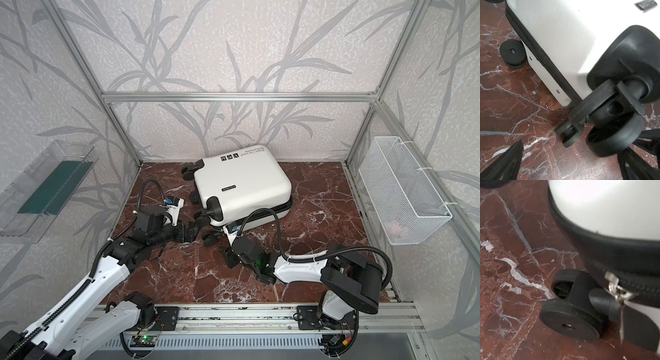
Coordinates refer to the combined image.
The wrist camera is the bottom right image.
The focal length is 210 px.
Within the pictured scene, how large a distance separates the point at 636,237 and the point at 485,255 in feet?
0.99

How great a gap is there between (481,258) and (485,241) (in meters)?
0.03

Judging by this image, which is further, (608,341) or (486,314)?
(486,314)

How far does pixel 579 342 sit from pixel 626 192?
16.5cm

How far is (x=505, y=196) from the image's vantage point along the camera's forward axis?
1.354 ft

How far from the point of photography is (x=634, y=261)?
0.242 ft

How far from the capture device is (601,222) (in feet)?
0.25

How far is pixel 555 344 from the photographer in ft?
0.69

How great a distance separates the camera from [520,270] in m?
0.29

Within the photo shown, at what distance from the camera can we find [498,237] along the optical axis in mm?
345

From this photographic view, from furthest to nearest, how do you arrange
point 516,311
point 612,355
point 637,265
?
point 516,311 > point 612,355 > point 637,265

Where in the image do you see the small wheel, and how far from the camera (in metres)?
[570, 322], 0.172 metres

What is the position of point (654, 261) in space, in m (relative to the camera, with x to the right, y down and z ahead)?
(0.029, -0.002, 0.070)

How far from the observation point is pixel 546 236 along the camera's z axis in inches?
12.25

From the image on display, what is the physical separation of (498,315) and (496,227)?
16.5cm

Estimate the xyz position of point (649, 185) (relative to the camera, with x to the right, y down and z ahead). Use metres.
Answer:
(0.023, -0.023, 0.062)

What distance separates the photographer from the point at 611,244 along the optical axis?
0.07m

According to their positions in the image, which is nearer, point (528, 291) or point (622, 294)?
point (622, 294)
